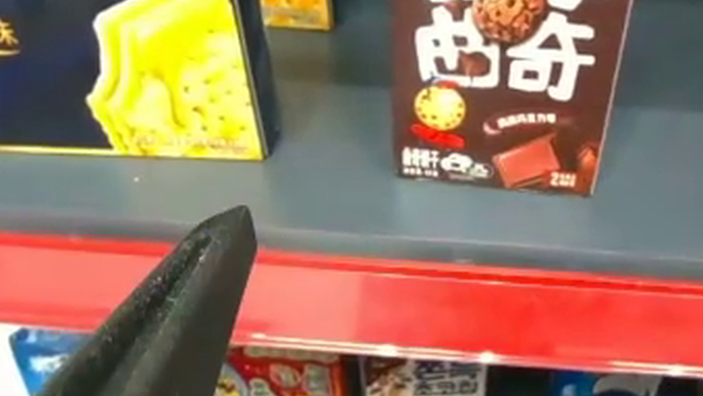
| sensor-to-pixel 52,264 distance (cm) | 31.6 |
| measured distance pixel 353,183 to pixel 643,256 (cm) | 12.9 |
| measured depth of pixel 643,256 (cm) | 26.3 |
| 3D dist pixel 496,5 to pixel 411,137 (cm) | 6.8 |
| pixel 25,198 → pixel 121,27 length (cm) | 8.4 |
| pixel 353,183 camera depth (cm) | 31.1 |
